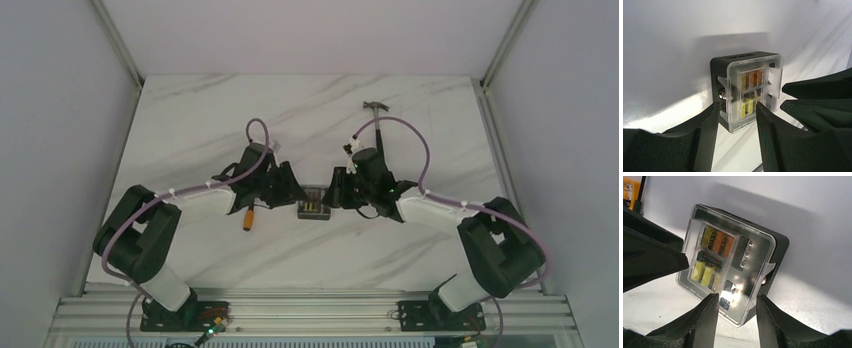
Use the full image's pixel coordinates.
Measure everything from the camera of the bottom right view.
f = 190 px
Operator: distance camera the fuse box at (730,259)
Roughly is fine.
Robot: Approximately 0.16 m
